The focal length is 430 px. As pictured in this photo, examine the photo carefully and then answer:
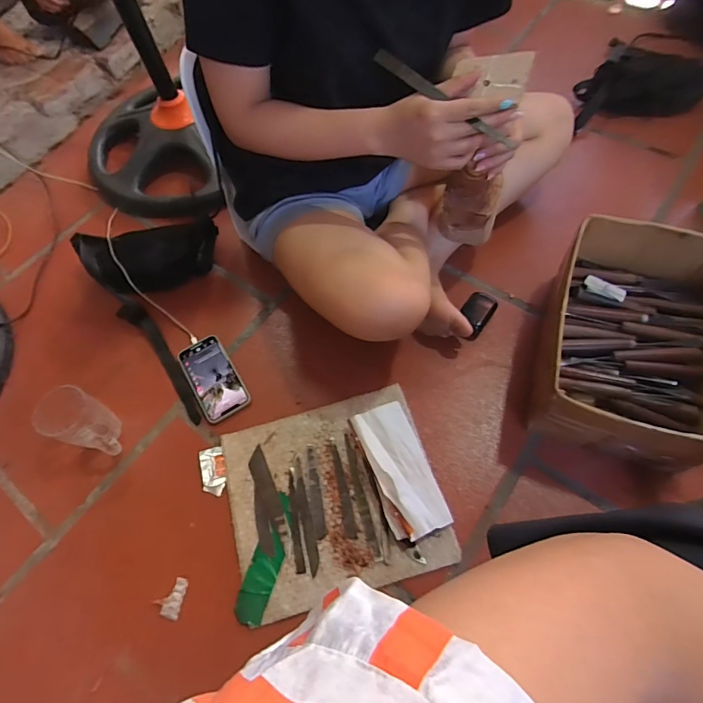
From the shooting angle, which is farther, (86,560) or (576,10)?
(576,10)

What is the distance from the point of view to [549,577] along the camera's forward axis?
18.7cm

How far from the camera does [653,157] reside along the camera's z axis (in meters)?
0.821

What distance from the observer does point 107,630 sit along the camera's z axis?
1.918 ft

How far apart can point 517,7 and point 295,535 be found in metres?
1.458

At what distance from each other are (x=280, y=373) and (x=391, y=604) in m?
0.602

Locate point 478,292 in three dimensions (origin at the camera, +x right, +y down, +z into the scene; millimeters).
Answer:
(233, -109, 791)

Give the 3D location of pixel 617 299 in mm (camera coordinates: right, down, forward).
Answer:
(411, -80, 664)

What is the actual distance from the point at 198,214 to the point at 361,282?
46.8 cm

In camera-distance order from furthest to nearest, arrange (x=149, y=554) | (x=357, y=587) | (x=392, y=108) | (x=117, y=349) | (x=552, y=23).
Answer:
(x=552, y=23), (x=117, y=349), (x=149, y=554), (x=392, y=108), (x=357, y=587)

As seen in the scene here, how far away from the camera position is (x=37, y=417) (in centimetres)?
62.4

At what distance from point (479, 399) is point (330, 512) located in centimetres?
29.6

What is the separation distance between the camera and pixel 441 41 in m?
0.589

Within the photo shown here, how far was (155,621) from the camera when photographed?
58.7 centimetres

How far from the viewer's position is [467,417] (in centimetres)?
69.2

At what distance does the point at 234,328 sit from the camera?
79.5 centimetres

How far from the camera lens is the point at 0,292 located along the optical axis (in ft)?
2.855

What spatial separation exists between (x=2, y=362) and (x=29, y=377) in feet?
0.198

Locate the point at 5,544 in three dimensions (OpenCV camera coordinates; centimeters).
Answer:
(-52.6, 29.3, 65.4)

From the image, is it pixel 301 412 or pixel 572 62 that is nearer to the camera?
pixel 301 412

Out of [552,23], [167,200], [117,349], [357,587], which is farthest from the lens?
[552,23]

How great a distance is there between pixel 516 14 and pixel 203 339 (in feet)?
4.060

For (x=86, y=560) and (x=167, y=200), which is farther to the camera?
(x=167, y=200)
